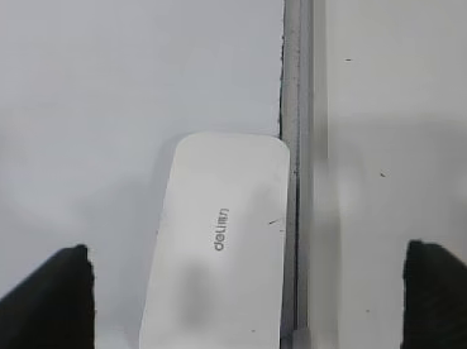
What is the remaining forward travel for the fingers to reach the eraser?
Answer:
approx. 5.8 inches
lateral offset of the eraser from the gripper fingers?
Answer:
0.4 inches to the left
